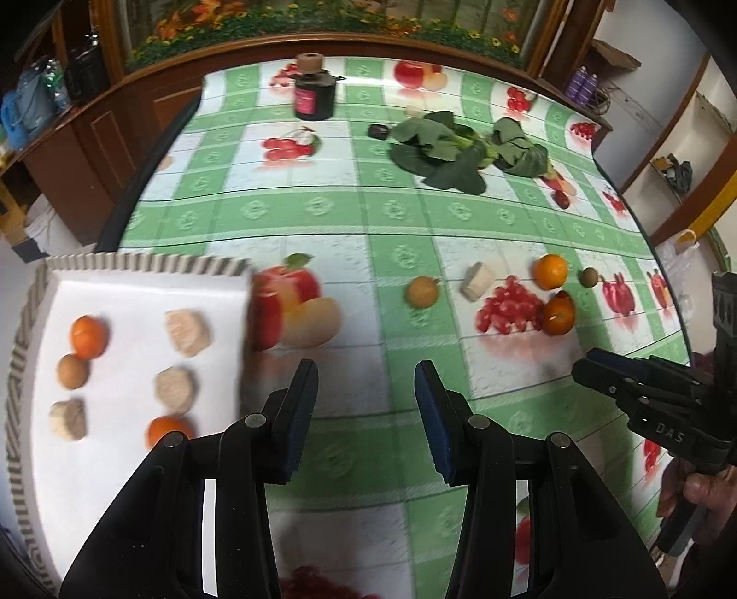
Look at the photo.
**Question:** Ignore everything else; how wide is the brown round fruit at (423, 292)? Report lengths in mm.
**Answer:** 24mm.

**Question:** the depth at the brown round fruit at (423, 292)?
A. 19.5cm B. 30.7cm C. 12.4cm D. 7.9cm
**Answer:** A. 19.5cm

